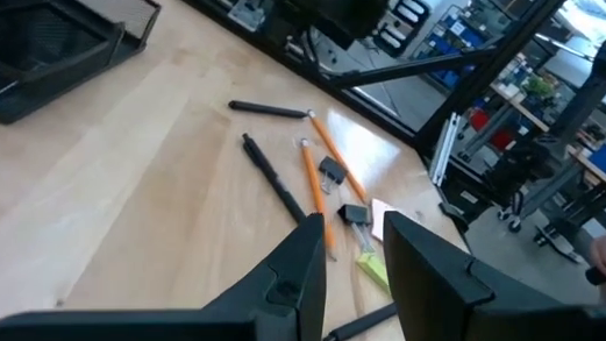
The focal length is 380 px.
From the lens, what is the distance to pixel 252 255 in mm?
276

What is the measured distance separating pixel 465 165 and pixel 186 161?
644mm

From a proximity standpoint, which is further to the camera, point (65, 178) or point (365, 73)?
point (365, 73)

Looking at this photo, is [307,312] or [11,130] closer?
[307,312]

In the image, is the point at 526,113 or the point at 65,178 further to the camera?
the point at 526,113

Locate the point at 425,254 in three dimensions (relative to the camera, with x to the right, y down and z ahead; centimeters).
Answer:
(2.5, 1.7, 7.7)

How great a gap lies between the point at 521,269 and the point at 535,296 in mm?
3040

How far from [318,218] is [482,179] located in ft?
2.544

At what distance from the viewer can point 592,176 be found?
9.743 ft

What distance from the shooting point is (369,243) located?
1.252 ft

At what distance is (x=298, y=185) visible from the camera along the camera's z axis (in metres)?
0.383

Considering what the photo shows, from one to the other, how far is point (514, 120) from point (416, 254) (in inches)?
154.09

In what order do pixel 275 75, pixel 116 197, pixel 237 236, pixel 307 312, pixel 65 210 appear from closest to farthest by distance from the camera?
pixel 307 312
pixel 65 210
pixel 116 197
pixel 237 236
pixel 275 75

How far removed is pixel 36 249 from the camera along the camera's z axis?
0.191 meters

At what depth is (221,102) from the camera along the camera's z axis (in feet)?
1.352

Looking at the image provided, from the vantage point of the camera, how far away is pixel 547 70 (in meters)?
3.907

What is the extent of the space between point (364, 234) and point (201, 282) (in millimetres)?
200

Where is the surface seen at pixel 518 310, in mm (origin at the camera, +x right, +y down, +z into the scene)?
(29, 19, 49)

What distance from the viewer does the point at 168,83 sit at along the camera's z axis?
1.238 ft

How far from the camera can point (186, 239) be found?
25.1 cm

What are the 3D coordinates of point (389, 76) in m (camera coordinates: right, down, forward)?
(0.154, -0.168, 0.662)

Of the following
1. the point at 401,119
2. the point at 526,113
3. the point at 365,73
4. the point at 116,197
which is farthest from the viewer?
the point at 526,113

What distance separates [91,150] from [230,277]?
127 mm
